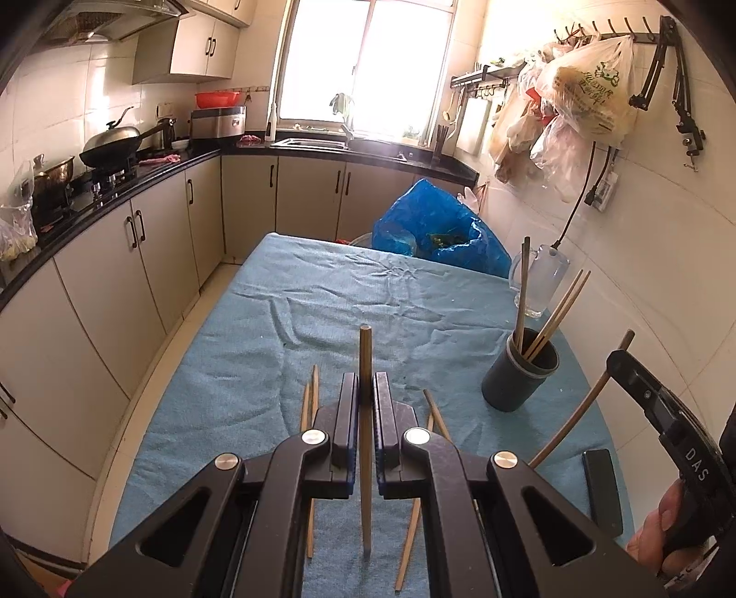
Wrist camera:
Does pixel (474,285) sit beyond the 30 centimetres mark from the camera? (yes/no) yes
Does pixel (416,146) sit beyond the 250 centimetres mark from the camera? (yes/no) no
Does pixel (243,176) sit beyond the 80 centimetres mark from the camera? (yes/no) yes
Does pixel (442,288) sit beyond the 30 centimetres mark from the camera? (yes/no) yes
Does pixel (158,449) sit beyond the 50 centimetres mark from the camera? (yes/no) no
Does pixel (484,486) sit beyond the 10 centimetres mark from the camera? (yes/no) no
